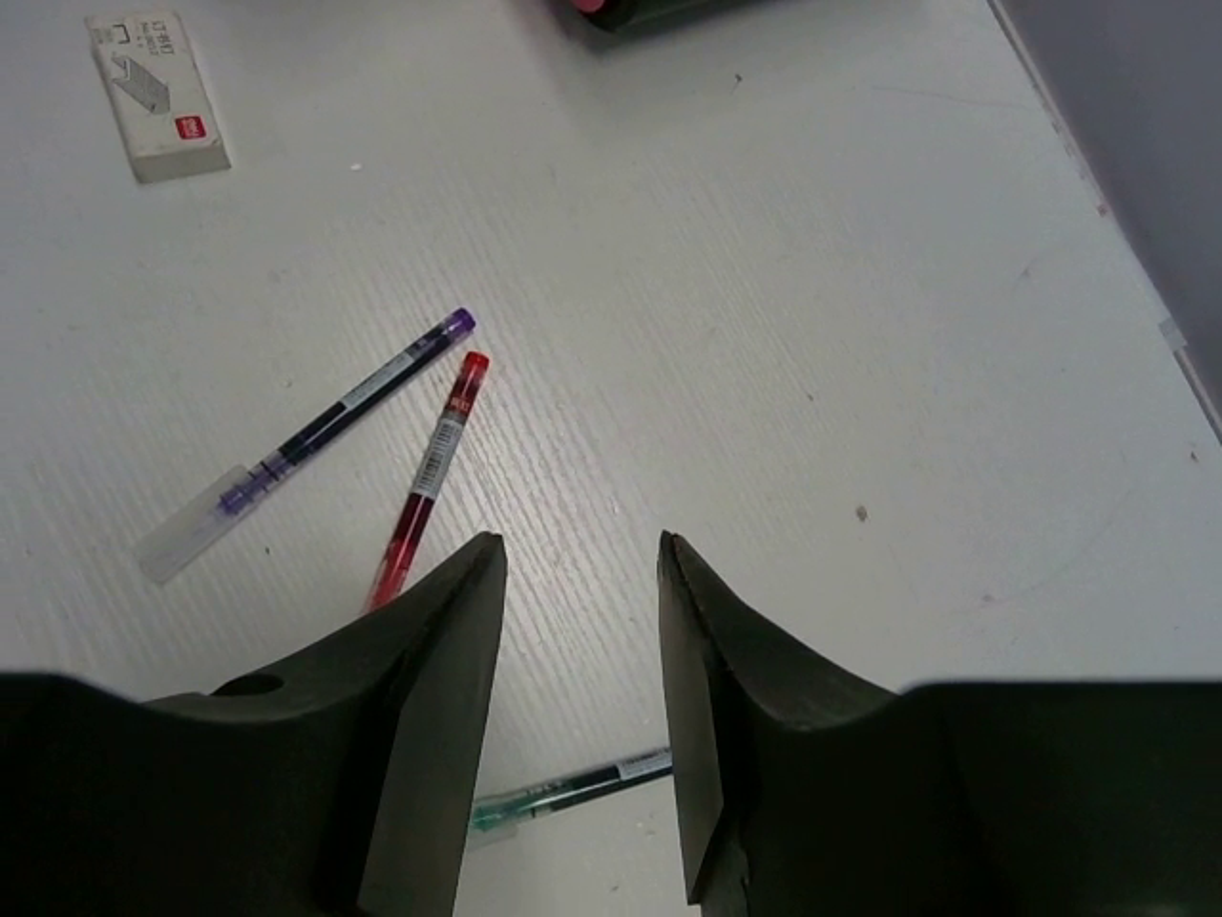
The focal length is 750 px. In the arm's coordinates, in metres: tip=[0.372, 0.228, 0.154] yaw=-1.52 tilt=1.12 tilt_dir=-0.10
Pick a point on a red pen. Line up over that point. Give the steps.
Red pen: at (426, 488)
Going straight down, the gripper lands at: (489, 587)
Offset right in the image ≈ -0.024 m
Offset up in the image ≈ 0.034 m
Image right, in the arm's axes = (cos(yaw), sin(yaw)) = (cos(-1.52), sin(-1.52)) = (0.051, -0.999)
Image up, in the arm's axes = (-sin(yaw), cos(yaw)) = (0.999, 0.051)
Move = offset right × image right + offset up × image up = -0.024 × (0.051, -0.999) + 0.034 × (0.999, 0.051) = (0.033, 0.026) m
Target = tip + move = (0.372, 0.228) + (0.033, 0.026) = (0.405, 0.254) m
Distance to move = √(0.033² + 0.026²) = 0.042 m
Lined up already (within 0.02 m)? 0.042 ≥ 0.02, so no
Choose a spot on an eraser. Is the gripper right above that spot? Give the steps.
Eraser: at (142, 48)
Going straight down, the gripper lands at: (489, 587)
Offset right in the image ≈ -0.131 m
Offset up in the image ≈ 0.182 m
Image right, in the arm's axes = (cos(yaw), sin(yaw)) = (cos(-1.52), sin(-1.52)) = (0.051, -0.999)
Image up, in the arm's axes = (-sin(yaw), cos(yaw)) = (0.999, 0.051)
Move = offset right × image right + offset up × image up = -0.131 × (0.051, -0.999) + 0.182 × (0.999, 0.051) = (0.175, 0.140) m
Target = tip + move = (0.372, 0.228) + (0.175, 0.140) = (0.547, 0.368) m
Distance to move = √(0.175² + 0.140²) = 0.224 m
Lined up (within 0.02 m)? 0.224 ≥ 0.02, so no
